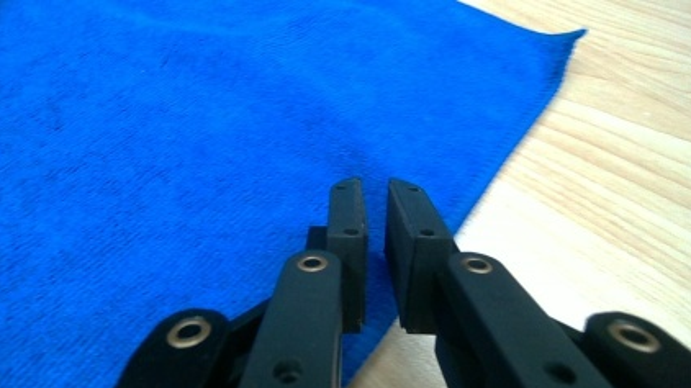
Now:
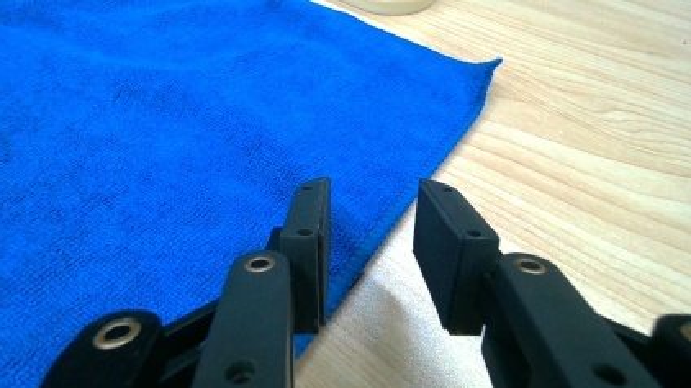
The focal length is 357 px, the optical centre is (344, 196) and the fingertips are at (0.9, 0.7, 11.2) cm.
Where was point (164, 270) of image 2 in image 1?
[226, 251]
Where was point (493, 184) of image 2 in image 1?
[573, 170]
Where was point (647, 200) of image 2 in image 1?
out of view
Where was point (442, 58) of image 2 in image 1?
[513, 27]
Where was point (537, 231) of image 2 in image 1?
[625, 224]
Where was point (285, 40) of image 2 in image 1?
[340, 4]
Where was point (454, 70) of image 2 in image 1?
[527, 42]
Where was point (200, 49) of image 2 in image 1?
[249, 13]
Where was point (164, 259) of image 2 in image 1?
[226, 239]
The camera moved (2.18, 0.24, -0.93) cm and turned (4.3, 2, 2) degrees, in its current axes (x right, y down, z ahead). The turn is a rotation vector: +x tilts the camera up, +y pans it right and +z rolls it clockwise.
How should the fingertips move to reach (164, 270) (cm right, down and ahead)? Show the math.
In image 1: (226, 251)
Lens distortion: small
With the camera's turn undone = (226, 251) rotated by (-4.3, -2, -2) degrees = (213, 284)
Parallax in x = 213 - 164 = 49 px
Pixels from centre = 213 - 344 = -131 px
Depth = (focal length * move right - pixels from centre * move ahead) / parallax = (357 * 2.18 - (-131) * (-0.93)) / 49 = (778.26 - 121.83) / 49 = 656.43 / 49 = 13.4 cm
Right of the camera = (x - centre x) * depth / focal length = (164 - 344) * 13.4 / 357 = -6.8 cm
Down from the camera = (y - centre y) * depth / focal length = (270 - 196) * 13.4 / 357 = 2.8 cm
Offset = (right, down, depth) - fingertips = (-6.8, 2.8, 13.4) - (0.9, 0.7, 11.2) = (-7.7, 2.1, 2.2) cm
Between the fingers? no
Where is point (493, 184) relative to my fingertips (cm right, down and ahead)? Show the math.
In image 1: (573, 170)
Lens distortion: small
With the camera's turn undone = (573, 170) rotated by (-4.3, -2, -2) degrees = (555, 190)
Parallax in x = 555 - 493 = 62 px
Pixels from centre = 555 - 344 = 211 px
Depth = (focal length * move right - pixels from centre * move ahead) / parallax = (357 * 2.18 - 211 * (-0.93)) / 62 = (778.26 - (-196.23)) / 62 = 974.49 / 62 = 15.7 cm
Right of the camera = (x - centre x) * depth / focal length = (493 - 344) * 15.7 / 357 = 6.6 cm
Down from the camera = (y - centre y) * depth / focal length = (184 - 196) * 15.7 / 357 = -0.5 cm
Offset = (right, down, depth) - fingertips = (6.6, -0.5, 15.7) - (0.9, 0.7, 11.2) = (5.7, -1.2, 4.5) cm
Between the fingers? no
